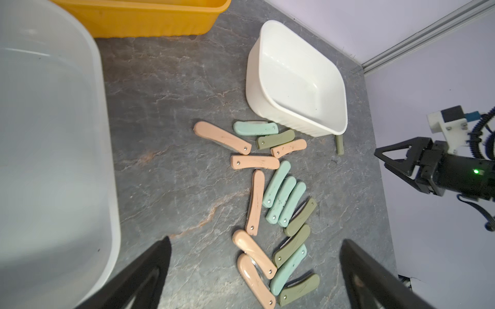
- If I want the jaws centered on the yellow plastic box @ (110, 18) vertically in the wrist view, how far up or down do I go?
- up: 12.4 cm
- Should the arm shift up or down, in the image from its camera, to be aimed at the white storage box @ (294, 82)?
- up
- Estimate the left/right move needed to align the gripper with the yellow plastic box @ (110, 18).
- left: 15.0 cm
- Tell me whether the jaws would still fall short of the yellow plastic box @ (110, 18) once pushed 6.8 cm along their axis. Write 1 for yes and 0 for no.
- 1
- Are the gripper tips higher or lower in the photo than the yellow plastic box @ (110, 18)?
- lower
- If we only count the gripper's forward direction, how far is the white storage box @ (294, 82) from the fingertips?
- 37.6 cm
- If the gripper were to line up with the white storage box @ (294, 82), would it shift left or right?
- right
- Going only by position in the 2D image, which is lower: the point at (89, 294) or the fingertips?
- the point at (89, 294)
